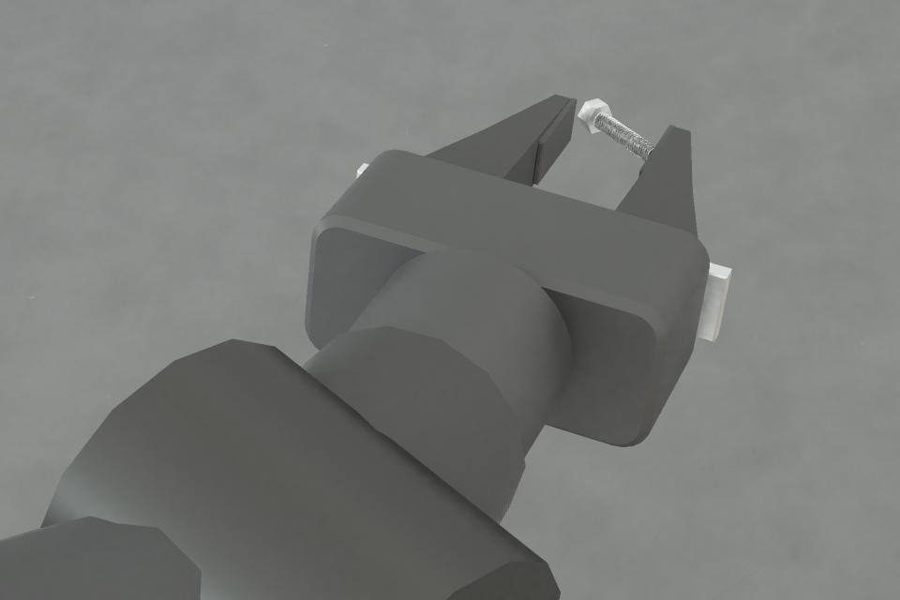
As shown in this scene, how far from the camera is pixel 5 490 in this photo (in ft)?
6.232

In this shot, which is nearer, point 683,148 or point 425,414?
point 425,414

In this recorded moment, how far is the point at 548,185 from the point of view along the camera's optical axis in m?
2.086

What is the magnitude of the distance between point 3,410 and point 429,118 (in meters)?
0.494

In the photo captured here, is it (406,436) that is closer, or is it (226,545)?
(226,545)

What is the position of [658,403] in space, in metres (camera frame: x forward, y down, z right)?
(0.619, 0.028, 0.057)

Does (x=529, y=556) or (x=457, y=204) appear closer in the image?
(x=529, y=556)

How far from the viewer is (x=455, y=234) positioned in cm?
62.0

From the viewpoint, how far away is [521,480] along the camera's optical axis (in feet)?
6.182

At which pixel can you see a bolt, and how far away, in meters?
(604, 122), 0.731 meters

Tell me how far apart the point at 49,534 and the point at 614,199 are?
1.597 meters

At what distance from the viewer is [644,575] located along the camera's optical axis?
1822 mm

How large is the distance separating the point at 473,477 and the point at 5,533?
54.74 inches

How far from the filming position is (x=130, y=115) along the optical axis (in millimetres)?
2163

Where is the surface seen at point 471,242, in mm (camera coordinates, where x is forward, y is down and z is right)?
(618, -16, 6)

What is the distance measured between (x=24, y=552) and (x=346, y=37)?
1752 mm

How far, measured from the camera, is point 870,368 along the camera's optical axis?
194.1 centimetres

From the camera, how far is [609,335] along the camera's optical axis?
60.7 cm
